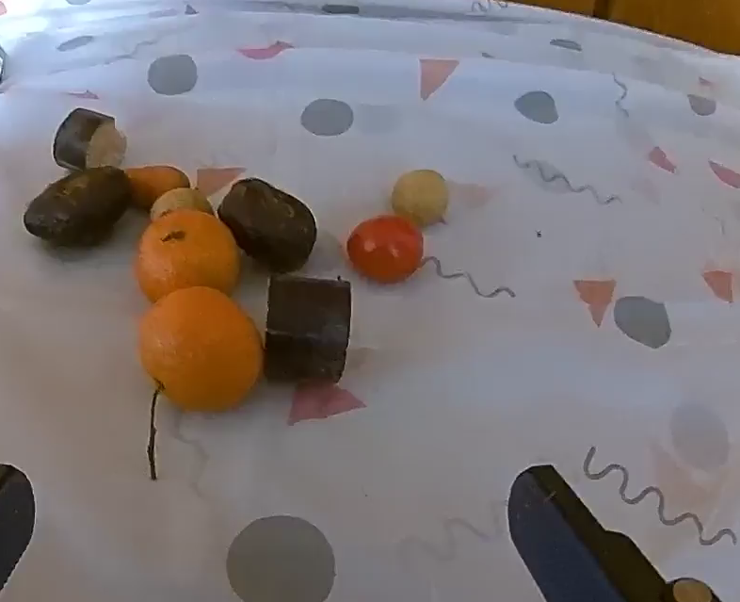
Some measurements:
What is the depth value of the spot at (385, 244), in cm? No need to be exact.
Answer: 23cm
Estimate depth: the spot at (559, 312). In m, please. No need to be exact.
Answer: 0.24m
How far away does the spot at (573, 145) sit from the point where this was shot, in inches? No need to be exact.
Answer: 13in
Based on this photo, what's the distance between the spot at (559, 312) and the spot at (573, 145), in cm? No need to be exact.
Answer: 14cm
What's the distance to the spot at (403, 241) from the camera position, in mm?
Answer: 231mm
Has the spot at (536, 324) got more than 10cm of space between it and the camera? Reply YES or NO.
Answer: YES
